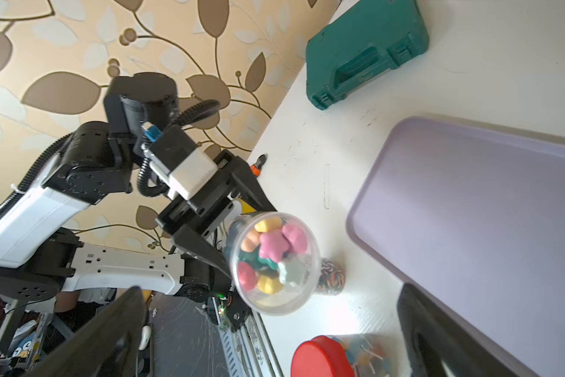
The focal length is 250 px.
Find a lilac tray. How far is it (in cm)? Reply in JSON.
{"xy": [480, 211], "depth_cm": 30.4}
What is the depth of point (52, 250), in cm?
41.0
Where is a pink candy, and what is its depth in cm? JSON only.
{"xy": [292, 231], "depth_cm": 17.7}
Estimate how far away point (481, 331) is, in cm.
26.9
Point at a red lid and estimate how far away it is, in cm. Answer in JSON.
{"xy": [321, 366], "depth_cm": 26.6}
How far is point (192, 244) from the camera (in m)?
0.23
